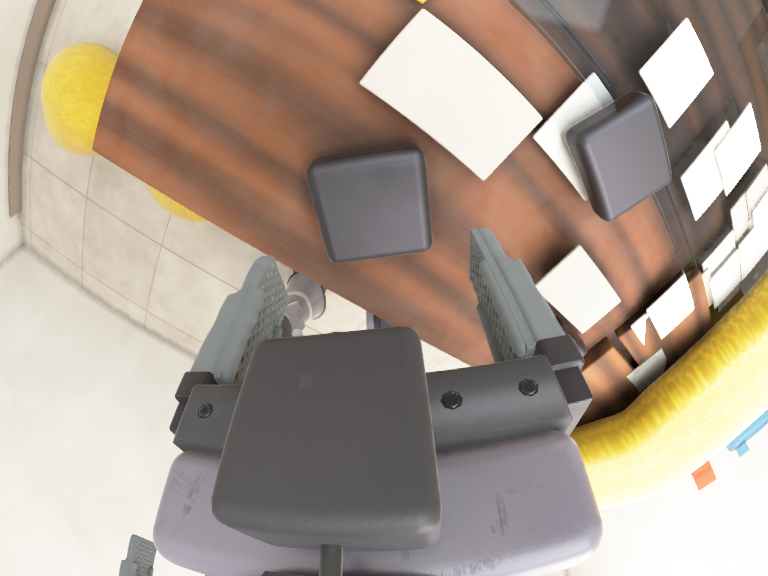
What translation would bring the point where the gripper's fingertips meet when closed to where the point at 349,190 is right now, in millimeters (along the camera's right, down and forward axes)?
(-16, -48, 33)

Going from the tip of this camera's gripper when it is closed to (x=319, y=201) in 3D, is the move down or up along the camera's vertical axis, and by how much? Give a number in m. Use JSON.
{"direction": "up", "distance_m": 0.043}

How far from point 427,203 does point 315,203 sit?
71 mm

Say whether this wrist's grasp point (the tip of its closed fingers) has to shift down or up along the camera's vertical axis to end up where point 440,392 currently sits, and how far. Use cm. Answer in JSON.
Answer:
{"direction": "down", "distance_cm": 3.4}

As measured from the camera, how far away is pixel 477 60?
0.15 metres

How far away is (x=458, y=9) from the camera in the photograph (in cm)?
14.2

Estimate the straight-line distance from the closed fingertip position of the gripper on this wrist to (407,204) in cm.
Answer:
6.0

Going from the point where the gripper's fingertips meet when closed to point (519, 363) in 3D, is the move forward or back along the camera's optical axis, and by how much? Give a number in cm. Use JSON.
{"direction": "back", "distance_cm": 8.7}

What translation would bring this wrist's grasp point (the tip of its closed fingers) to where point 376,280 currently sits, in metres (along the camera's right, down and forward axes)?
(-0.001, 0.005, 0.107)

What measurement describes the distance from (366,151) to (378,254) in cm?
7.0

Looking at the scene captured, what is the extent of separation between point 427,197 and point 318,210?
7.0 cm

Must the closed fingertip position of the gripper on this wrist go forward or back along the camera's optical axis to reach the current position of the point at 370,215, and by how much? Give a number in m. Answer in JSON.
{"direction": "forward", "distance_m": 0.044}

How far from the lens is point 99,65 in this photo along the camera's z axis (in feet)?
1.61

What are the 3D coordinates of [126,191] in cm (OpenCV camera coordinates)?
(-99.8, -37.4, 94.3)

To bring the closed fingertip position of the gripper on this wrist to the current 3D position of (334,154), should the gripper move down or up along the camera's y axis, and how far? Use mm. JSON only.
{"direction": "up", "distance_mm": 74}

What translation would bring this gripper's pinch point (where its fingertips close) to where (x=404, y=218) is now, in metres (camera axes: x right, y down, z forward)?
(0.018, -0.033, 0.046)

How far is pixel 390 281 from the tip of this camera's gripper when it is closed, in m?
0.11

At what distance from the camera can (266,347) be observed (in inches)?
2.20

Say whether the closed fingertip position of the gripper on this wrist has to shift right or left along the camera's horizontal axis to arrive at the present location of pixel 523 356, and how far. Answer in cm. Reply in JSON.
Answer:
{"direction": "right", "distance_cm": 4.7}

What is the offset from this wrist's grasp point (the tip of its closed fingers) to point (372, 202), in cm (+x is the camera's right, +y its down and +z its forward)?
(-0.2, -4.2, 3.9)
